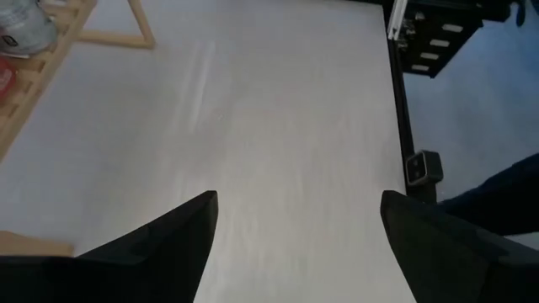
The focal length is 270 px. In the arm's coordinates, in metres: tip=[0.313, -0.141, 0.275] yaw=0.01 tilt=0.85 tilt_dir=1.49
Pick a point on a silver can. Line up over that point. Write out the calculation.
Silver can: pixel (29, 33)
Spot straight below the gripper: (258, 269)
Offset right in the picture ≈ -0.235 m
Offset up in the picture ≈ 0.188 m
Picture right, in the arm's axes = (cos(yaw), sin(yaw)) = (cos(0.01), sin(0.01)) = (1.000, 0.010)
Picture up, in the arm's axes = (-sin(yaw), cos(yaw)) = (-0.010, 1.000)
Move = offset right × picture right + offset up × picture up = -0.235 × (1.000, 0.010) + 0.188 × (-0.010, 1.000) = (-0.237, 0.186) m
Goal = tip + move = (0.313, -0.141) + (-0.237, 0.186) = (0.076, 0.045) m
Length of the move = √((-0.237)² + 0.186²) = 0.301 m
Already lined up (within 0.02 m)? 0.301 ≥ 0.02, so no
